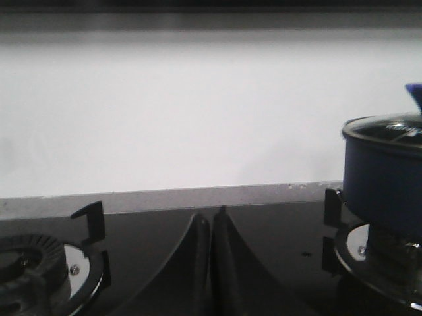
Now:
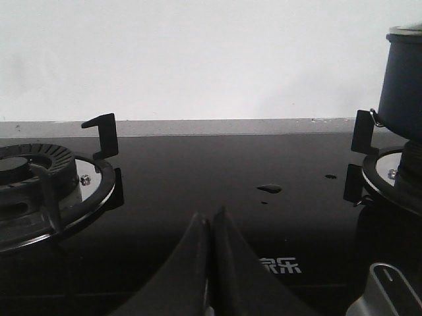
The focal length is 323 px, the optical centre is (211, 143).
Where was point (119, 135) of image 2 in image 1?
[105, 213]
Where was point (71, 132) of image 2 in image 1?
[59, 209]
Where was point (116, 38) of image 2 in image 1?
[104, 118]
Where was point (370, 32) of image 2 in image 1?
[334, 106]
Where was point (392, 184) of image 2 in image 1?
[362, 262]
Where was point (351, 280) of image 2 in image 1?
out of view
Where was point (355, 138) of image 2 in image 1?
[326, 213]
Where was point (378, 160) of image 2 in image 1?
[348, 235]
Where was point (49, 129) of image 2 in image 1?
[37, 206]
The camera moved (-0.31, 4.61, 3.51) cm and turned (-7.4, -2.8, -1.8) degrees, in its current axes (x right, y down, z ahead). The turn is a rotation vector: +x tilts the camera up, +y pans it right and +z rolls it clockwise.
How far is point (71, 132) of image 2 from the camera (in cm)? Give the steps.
In image 1: (59, 209)
Lens distortion: small
With the camera's turn undone = (59, 209) rotated by (7.4, 2.8, 1.8) degrees = (79, 161)
Disparity in y = 161 − 132 = 29 px
Pixels from centre = 161 − 143 = 18 px
Depth = (focal length × move down − pixels from centre × move ahead) / disparity = (323 × 4.61 − 18 × 3.51) / 29 = (1489.03 − 63.18) / 29 = 1425.85 / 29 = 49.2 cm
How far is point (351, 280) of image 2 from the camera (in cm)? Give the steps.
In image 1: out of view, so can't triangulate
Depth by eye ≈ 21.0 cm
